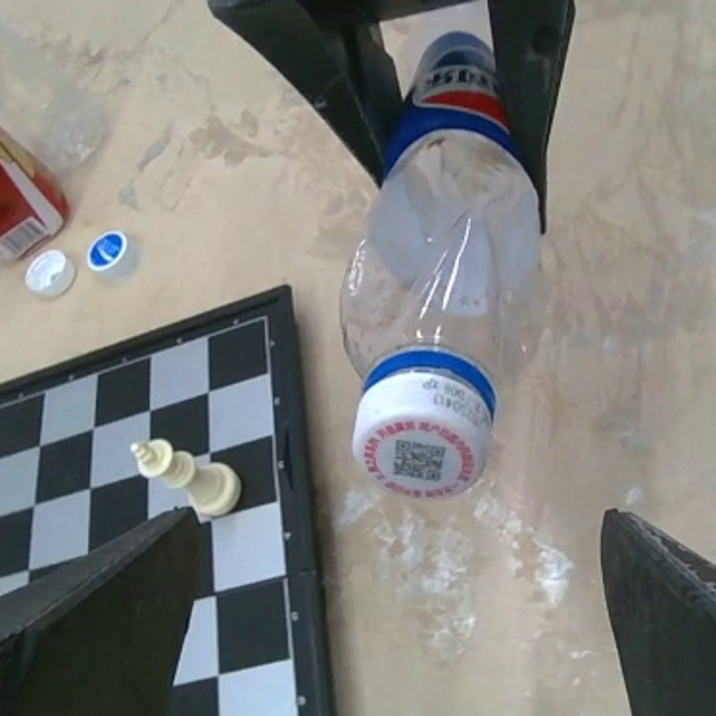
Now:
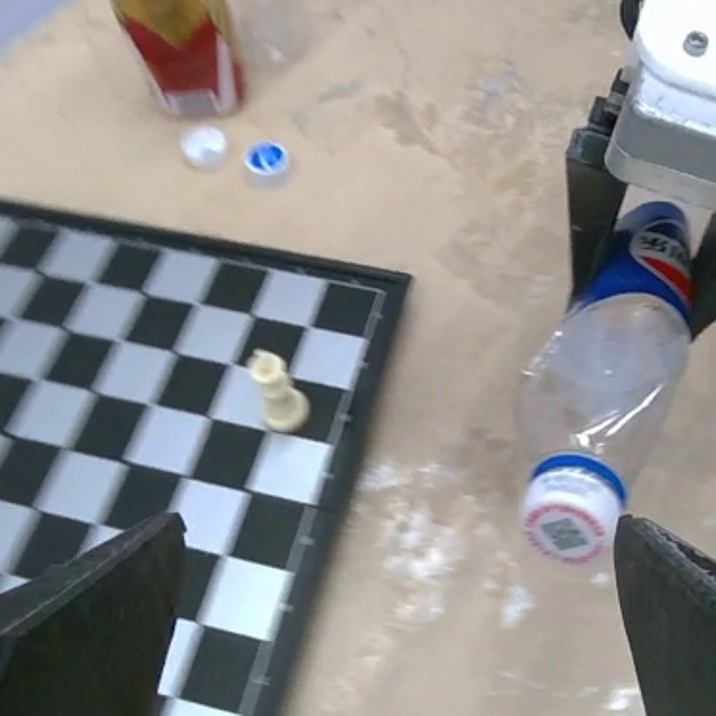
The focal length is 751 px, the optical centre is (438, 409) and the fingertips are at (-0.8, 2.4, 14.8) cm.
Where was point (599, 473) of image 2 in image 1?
[437, 364]
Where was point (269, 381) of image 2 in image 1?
[164, 469]
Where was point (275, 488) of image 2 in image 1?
[241, 576]
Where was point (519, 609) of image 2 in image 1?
[558, 575]
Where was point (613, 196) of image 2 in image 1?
[324, 37]
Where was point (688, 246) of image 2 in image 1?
[484, 63]
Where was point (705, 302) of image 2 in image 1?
[521, 108]
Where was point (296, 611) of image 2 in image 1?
[309, 700]
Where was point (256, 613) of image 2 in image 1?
out of view
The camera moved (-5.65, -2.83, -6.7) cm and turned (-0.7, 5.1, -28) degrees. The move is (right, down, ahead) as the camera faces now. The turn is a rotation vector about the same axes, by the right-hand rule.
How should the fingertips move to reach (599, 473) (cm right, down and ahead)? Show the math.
Match in image 1: (437, 364)
Lens distortion: small
With the camera's turn undone = (437, 364) rotated by (0.7, -5.1, 28) degrees = (396, 344)
Disparity in x = 396 - 599 = -203 px
Pixels from centre = 396 - 438 = -42 px
Depth = (focal length · move right - pixels from centre · move ahead) / disparity = (751 · (-5.65) - (-42) · (-6.7)) / (-203) = (-4243.15 - 281.4) / (-203) = -4524.55 / (-203) = 22.3 cm
Right of the camera = (x - centre x) · depth / focal length = (599 - 438) · 22.3 / 751 = 4.8 cm
Down from the camera = (y - centre y) · depth / focal length = (473 - 409) · 22.3 / 751 = 1.9 cm
From the fingertips = (right, down, depth) - fingertips = (4.8, 1.9, 22.3) - (-0.8, 2.4, 14.8) = (5.6, -0.5, 7.5) cm
Between the fingers? no
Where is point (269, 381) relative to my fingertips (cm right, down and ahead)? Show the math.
Match in image 1: (164, 469)
Lens distortion: small
With the camera's turn undone = (164, 469) rotated by (0.7, -5.1, 28) degrees = (94, 305)
Disparity in x = 94 - 269 = -175 px
Pixels from centre = 94 - 438 = -344 px
Depth = (focal length · move right - pixels from centre · move ahead) / disparity = (751 · (-5.65) - (-344) · (-6.7)) / (-175) = (-4243.15 - 2304.8) / (-175) = -6547.95 / (-175) = 37.4 cm
Right of the camera = (x - centre x) · depth / focal length = (269 - 438) · 37.4 / 751 = -8.4 cm
Down from the camera = (y - centre y) · depth / focal length = (381 - 409) · 37.4 / 751 = -1.4 cm
From the fingertips = (right, down, depth) - fingertips = (-8.4, -1.4, 37.4) - (-0.8, 2.4, 14.8) = (-7.6, -3.8, 22.6) cm
Between the fingers? no
